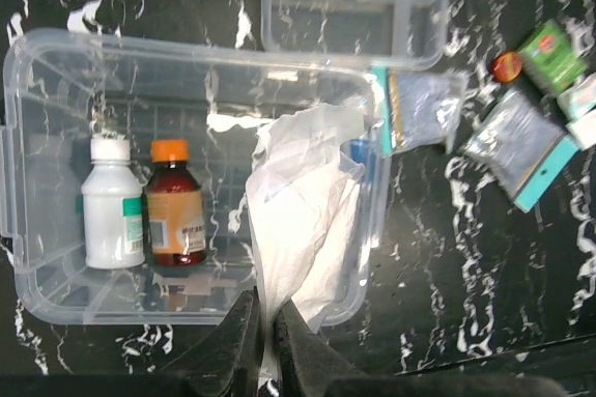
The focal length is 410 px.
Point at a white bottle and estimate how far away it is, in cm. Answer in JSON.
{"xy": [111, 189], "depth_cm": 30.5}
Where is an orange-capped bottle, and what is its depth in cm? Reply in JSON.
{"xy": [173, 190], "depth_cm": 31.2}
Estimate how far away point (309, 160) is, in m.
0.15
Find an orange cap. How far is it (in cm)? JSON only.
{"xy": [167, 150], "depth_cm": 31.2}
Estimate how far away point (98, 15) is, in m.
0.32
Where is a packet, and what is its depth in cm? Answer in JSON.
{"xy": [523, 148], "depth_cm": 38.0}
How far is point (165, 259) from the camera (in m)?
0.32
